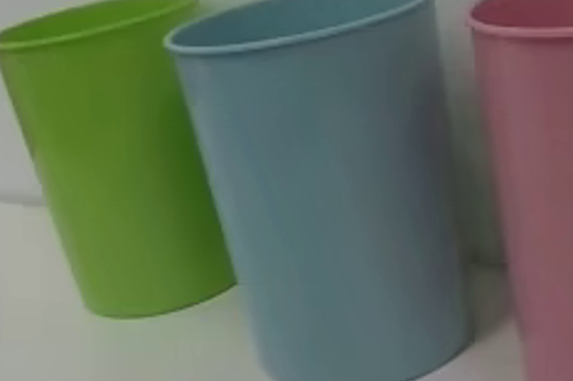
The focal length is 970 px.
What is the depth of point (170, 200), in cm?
72.8
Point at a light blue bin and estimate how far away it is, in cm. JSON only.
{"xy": [325, 151], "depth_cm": 53.0}
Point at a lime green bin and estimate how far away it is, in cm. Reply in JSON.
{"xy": [109, 129], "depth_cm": 69.3}
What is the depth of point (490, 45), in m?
0.44
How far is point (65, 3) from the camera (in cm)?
88.4
